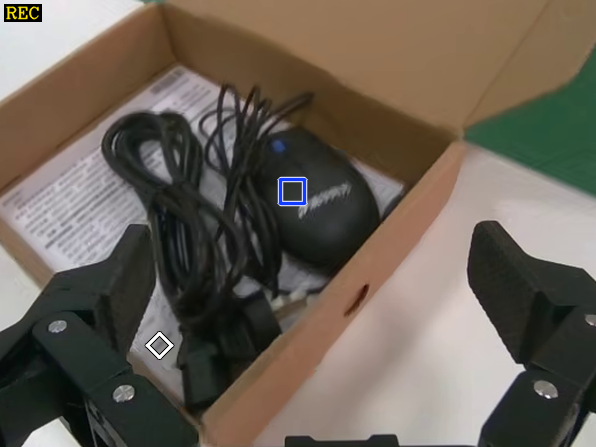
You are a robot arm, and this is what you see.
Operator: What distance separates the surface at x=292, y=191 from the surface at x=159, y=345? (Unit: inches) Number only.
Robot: 3.9
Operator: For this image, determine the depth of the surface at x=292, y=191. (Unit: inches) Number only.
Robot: 9.7
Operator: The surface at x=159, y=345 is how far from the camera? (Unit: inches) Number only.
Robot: 9.6
